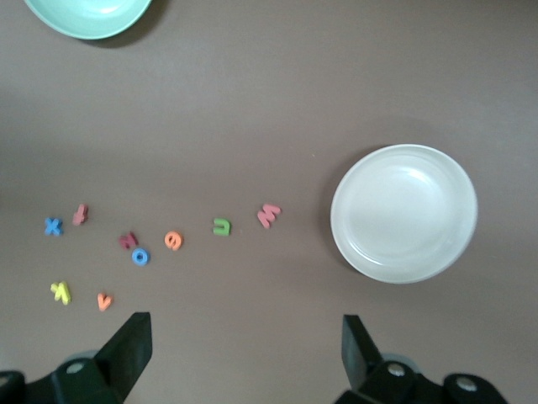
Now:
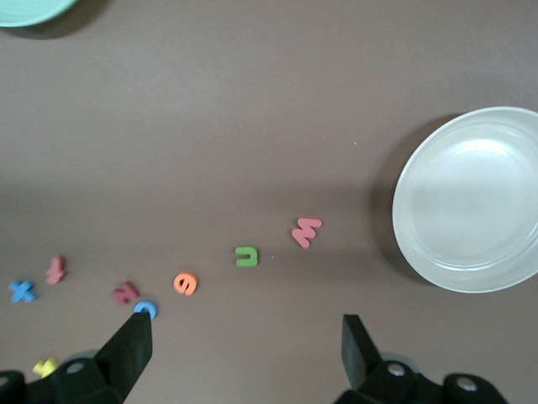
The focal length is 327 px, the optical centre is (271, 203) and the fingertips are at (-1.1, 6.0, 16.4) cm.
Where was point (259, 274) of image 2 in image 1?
[229, 242]
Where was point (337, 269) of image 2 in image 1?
[288, 248]
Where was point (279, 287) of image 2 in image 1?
[243, 255]
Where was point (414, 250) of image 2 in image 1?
[347, 243]
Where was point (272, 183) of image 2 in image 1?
[248, 175]
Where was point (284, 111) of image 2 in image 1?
[264, 124]
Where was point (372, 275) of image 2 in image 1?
[314, 257]
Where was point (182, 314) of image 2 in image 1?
[168, 264]
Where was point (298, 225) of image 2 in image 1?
[263, 210]
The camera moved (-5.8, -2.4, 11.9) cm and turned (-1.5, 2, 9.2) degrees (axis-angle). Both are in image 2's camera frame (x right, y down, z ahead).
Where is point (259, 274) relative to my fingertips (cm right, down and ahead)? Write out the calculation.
Match in image 1: (229, 242)
Lens distortion: small
With the camera's turn undone = (229, 242) rotated by (1.5, -2, -9.2) degrees = (224, 241)
Shift in x = 224 - 259 = -35 px
Pixels from centre = 224 - 271 = -47 px
Depth = (focal length · move right - pixels from centre · move ahead) / shift = (327 · (-5.8) - (-47) · 11.9) / (-35) = (-1896.6 - (-559.3)) / (-35) = -1337.3 / (-35) = 38.2 cm
Right of the camera = (x - centre x) · depth / focal length = (259 - 271) · 38.2 / 327 = -1.4 cm
Down from the camera = (y - centre y) · depth / focal length = (274 - 203) · 38.2 / 327 = 8.3 cm
Offset = (right, down, depth) - fingertips = (-1.4, 8.3, 38.2) - (-1.1, 6.0, 16.4) = (-0.3, 2.3, 21.8) cm
Would closing now pinch that exact spot? no
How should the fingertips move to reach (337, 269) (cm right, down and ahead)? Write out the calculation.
Match in image 1: (288, 248)
Lens distortion: small
With the camera's turn undone = (288, 248) rotated by (1.5, -2, -9.2) degrees = (283, 237)
Shift in x = 283 - 337 = -54 px
Pixels from centre = 283 - 271 = 12 px
Depth = (focal length · move right - pixels from centre · move ahead) / shift = (327 · (-5.8) - 12 · 11.9) / (-54) = (-1896.6 - 142.8) / (-54) = -2039.4 / (-54) = 37.8 cm
Right of the camera = (x - centre x) · depth / focal length = (337 - 271) · 37.8 / 327 = 7.6 cm
Down from the camera = (y - centre y) · depth / focal length = (269 - 203) · 37.8 / 327 = 7.6 cm
Offset = (right, down, depth) - fingertips = (7.6, 7.6, 37.8) - (-1.1, 6.0, 16.4) = (8.7, 1.6, 21.4) cm
Would closing now pinch that exact spot? no
